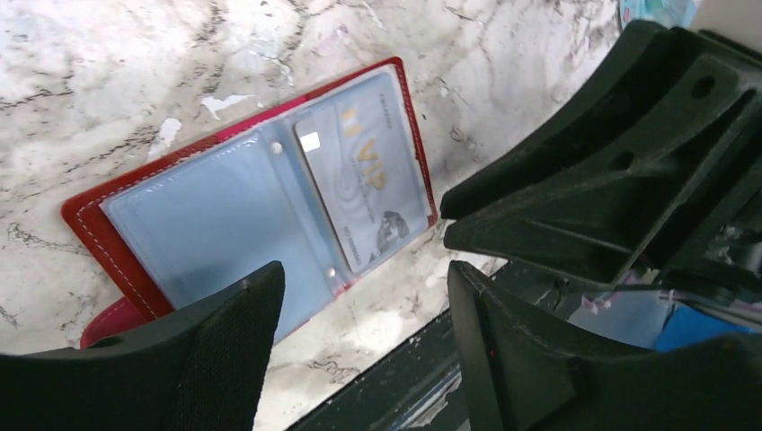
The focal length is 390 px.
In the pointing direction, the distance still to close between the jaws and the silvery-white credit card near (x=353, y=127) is 7.2 centimeters.
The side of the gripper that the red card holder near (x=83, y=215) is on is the left.
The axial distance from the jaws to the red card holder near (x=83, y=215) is 0.6 centimeters.
